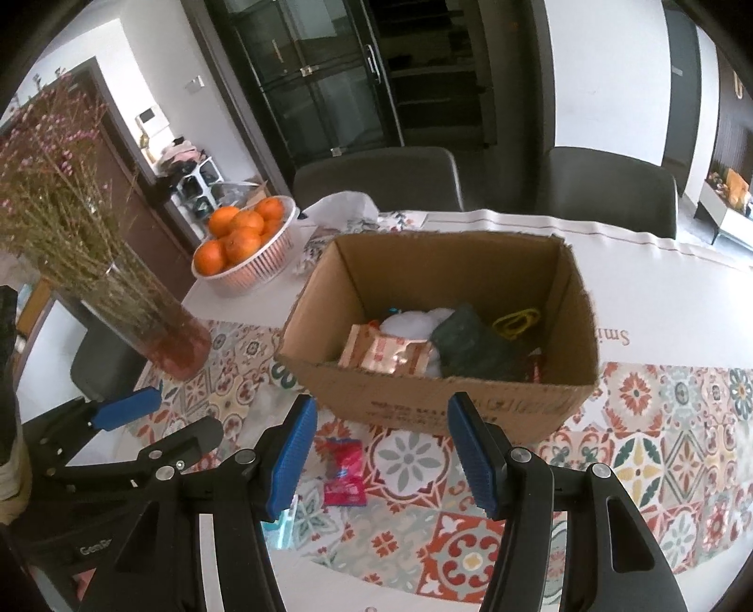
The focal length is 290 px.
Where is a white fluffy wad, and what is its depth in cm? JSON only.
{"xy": [414, 320], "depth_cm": 31.3}
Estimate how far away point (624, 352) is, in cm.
28.2
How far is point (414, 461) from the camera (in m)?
0.287
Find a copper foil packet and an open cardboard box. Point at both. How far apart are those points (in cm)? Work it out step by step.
Copper foil packet: pixel (386, 353), depth ≈ 25.6 cm
Open cardboard box: pixel (438, 405), depth ≈ 20.7 cm
Difference in the image plane ≈ 5.1 cm
Depth difference = 25.6 - 20.7 = 4.9 cm
Distance = sqrt(difference in the image plane^2 + depth difference^2) = sqrt(5.1^2 + 4.9^2) = 7.1 cm
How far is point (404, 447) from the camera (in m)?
0.300
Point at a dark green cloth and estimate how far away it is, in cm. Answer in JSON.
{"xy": [476, 349], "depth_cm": 27.9}
